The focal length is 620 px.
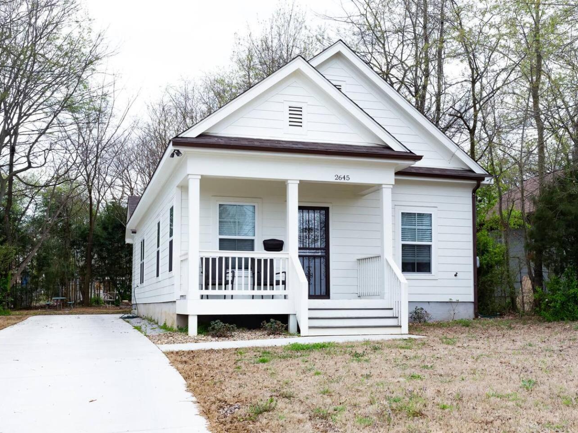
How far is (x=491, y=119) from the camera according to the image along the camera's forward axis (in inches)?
771

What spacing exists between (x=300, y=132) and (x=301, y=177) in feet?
3.66

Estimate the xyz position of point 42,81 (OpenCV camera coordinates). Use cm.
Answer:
(-657, -359, 1634)

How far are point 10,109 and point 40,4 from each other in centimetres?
405

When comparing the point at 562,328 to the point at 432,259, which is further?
the point at 432,259

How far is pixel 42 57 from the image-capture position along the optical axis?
1722 cm

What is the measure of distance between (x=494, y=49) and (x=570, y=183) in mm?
3972

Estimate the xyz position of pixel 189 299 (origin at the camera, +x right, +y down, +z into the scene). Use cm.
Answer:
(-175, 145, 1079)

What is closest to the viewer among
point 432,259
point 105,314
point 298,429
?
point 298,429

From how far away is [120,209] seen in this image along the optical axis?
31700 millimetres

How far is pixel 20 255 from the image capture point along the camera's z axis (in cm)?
2946

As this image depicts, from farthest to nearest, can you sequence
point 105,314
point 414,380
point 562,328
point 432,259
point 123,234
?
point 123,234
point 105,314
point 432,259
point 562,328
point 414,380

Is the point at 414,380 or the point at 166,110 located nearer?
the point at 414,380

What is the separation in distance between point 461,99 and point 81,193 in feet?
67.7

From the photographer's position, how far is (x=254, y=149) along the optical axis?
36.5 feet

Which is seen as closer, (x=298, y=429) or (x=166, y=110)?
(x=298, y=429)

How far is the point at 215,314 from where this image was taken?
10898 millimetres

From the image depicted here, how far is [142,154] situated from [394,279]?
2353cm

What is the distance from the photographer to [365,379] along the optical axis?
6.13 meters

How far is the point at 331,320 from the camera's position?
36.2 feet

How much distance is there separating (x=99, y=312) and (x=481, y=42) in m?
17.4

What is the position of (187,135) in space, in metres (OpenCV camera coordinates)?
(-1.83, -1.46, 11.07)

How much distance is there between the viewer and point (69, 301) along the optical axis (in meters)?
30.8
